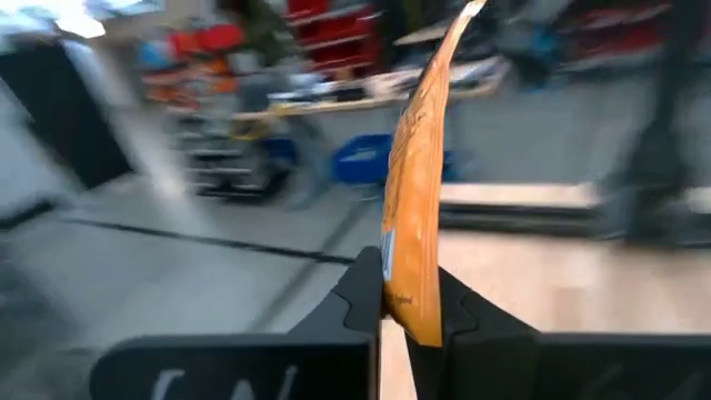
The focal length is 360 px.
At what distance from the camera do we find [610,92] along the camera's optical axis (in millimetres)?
3411

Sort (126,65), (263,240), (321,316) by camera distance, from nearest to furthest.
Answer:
(321,316) → (263,240) → (126,65)

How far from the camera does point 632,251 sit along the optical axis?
0.542m

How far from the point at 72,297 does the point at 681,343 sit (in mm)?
3238

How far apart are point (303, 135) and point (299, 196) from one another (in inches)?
19.22

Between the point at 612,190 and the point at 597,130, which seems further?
the point at 597,130

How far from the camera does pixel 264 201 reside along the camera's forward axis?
10.219 feet

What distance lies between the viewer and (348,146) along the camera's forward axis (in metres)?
3.261

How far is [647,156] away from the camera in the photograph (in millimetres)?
490

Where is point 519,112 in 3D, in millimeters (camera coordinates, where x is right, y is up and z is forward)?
(1583, 892, 3526)

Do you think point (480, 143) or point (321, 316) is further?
point (480, 143)

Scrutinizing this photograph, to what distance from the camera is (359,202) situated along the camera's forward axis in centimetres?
269.8

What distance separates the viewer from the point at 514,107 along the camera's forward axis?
145.11 inches

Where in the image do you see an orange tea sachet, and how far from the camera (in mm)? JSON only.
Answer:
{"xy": [417, 200], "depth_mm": 81}

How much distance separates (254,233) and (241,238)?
10.0 cm

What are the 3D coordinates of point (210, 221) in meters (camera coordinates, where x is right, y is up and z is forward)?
(-1.242, -0.153, 3.011)

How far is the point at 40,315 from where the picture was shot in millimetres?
2372

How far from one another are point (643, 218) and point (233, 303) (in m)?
1.937
